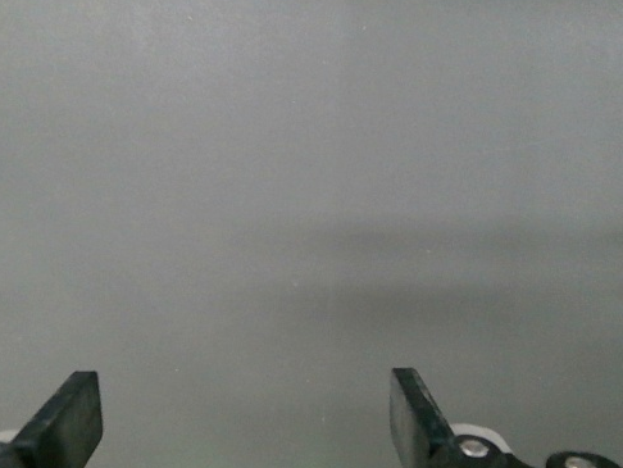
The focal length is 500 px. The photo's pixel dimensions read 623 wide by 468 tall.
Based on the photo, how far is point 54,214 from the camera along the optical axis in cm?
54.6

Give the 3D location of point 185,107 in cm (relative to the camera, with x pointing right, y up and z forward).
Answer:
(-13.6, 13.7, 52.3)

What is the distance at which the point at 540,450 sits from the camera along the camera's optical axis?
0.660 m

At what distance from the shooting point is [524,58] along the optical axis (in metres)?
0.531

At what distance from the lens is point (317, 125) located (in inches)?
21.12

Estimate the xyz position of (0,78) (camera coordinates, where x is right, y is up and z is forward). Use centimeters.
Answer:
(-33.5, 16.7, 50.4)

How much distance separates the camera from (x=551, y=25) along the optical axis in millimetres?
524

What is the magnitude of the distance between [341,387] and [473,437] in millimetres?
528

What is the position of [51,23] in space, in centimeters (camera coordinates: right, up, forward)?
(-27.2, 22.1, 49.3)

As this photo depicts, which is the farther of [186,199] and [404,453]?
[186,199]

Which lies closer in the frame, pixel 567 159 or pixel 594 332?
pixel 567 159

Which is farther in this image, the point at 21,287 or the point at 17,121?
the point at 21,287

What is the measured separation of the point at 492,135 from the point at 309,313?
28.7 cm

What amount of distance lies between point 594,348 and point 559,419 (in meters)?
0.103

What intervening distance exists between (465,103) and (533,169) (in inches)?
4.29

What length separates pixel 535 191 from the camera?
57.1 cm

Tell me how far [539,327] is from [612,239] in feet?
0.430

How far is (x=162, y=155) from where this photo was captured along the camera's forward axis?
0.536m

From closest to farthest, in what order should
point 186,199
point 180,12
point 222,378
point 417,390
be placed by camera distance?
point 417,390, point 180,12, point 186,199, point 222,378

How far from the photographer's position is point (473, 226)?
22.72 inches

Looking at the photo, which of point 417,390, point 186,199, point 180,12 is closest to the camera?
point 417,390

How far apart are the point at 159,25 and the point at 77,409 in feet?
1.522

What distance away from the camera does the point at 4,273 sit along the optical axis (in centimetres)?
56.0
